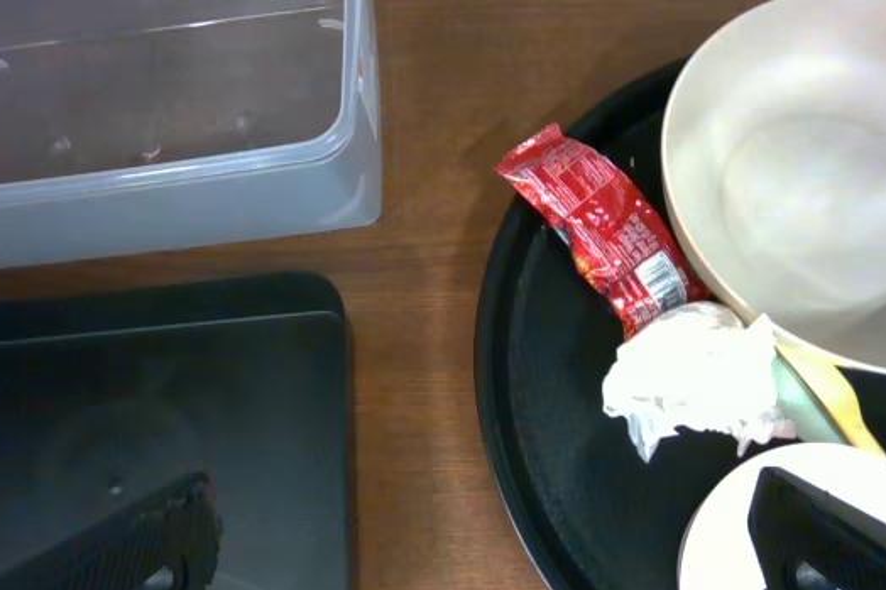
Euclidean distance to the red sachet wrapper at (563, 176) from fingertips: 21.1 centimetres
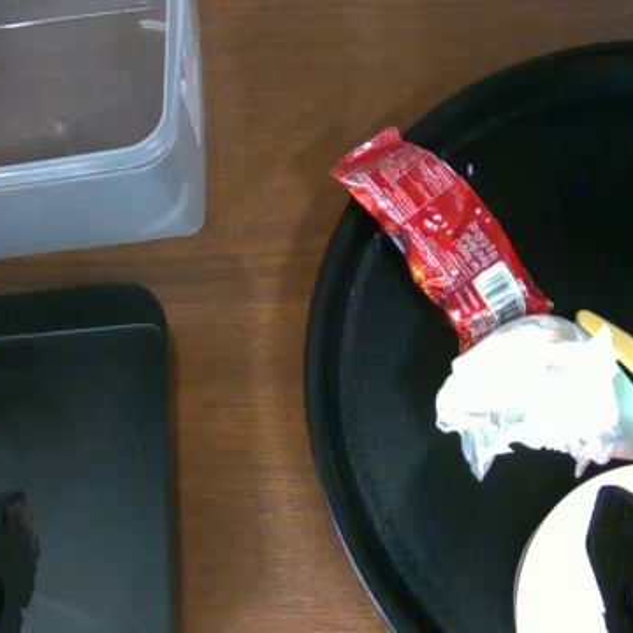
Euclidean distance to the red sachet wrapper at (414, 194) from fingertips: 20.8 centimetres
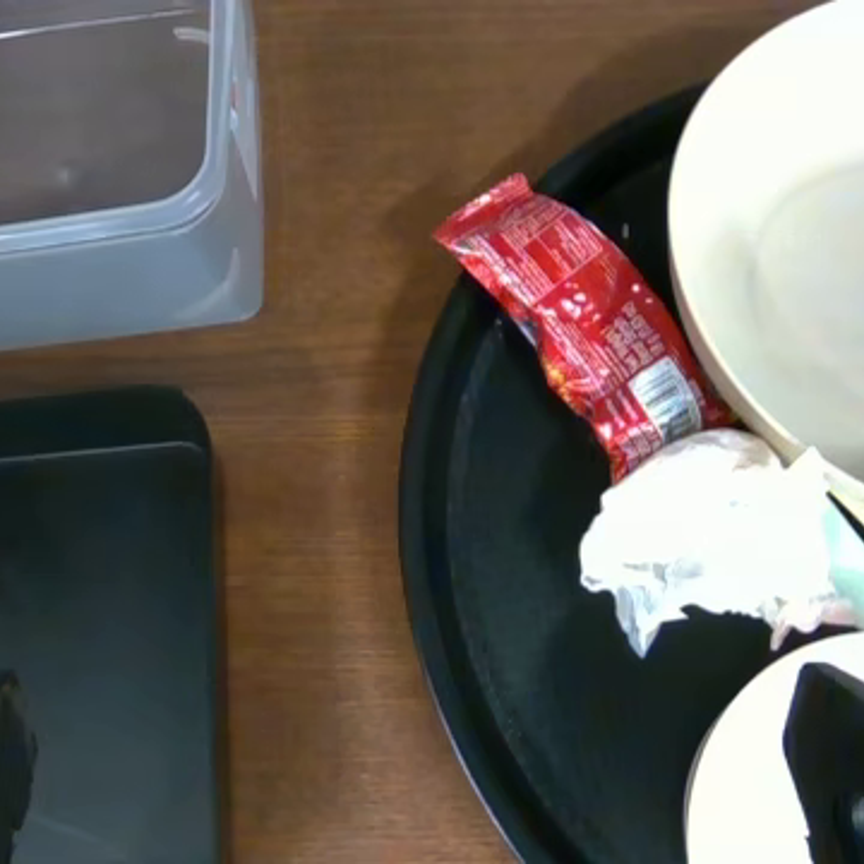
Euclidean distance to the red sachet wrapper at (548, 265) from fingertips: 20.8 centimetres
